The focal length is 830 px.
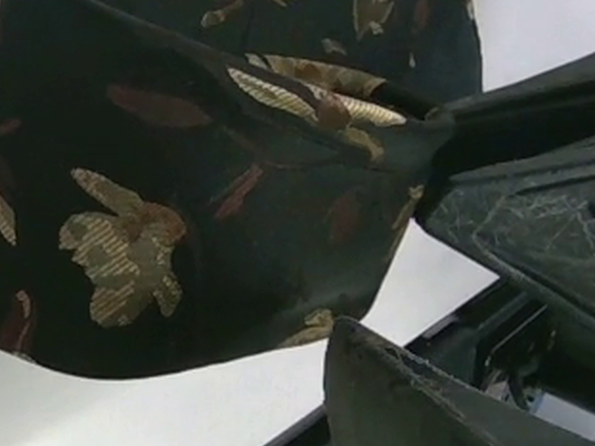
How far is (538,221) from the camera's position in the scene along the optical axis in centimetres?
19.8

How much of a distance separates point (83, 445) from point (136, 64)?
0.14 m

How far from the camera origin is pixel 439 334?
0.43m

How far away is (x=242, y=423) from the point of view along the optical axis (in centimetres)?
29.7

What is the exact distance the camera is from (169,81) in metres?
0.13

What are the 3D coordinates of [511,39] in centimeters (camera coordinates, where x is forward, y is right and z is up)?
(37.3, 8.6, 7.6)

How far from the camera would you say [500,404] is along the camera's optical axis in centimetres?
10.9

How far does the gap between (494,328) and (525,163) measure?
0.971 feet

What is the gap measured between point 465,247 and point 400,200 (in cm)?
3.6

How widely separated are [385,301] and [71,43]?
251 millimetres

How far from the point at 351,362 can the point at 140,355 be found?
0.124 ft

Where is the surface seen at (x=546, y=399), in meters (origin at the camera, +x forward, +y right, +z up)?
(0.552, 0.148, -0.109)

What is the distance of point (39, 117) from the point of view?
134 millimetres

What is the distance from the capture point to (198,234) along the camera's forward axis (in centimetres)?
14.0

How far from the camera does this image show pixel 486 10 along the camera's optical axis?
34.5cm

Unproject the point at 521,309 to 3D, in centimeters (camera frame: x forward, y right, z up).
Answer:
(49.9, 12.0, -4.8)

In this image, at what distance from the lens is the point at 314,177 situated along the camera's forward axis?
0.15 m
